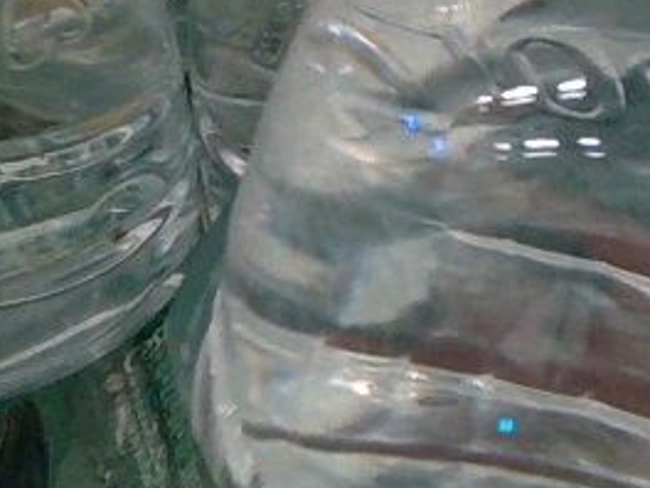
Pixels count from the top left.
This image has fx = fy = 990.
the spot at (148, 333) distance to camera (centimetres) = 14.5
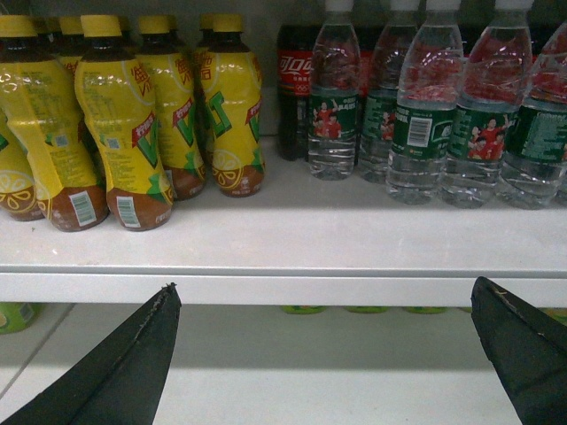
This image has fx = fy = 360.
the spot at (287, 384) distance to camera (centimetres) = 50.8
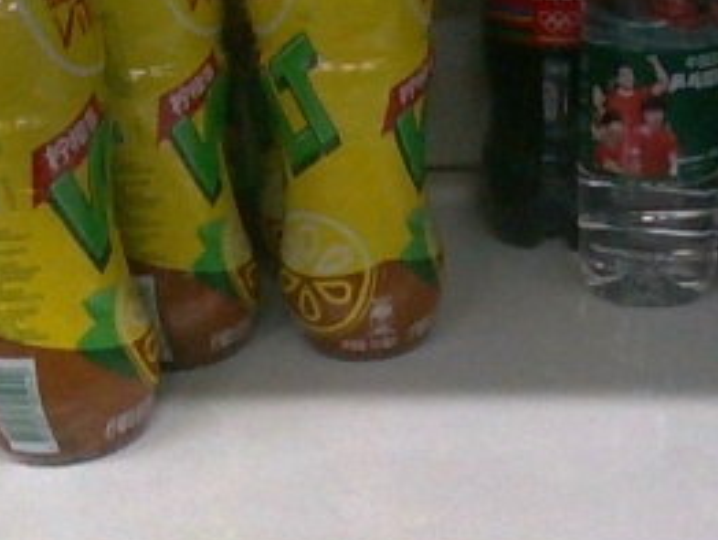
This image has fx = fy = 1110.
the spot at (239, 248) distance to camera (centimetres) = 45.9
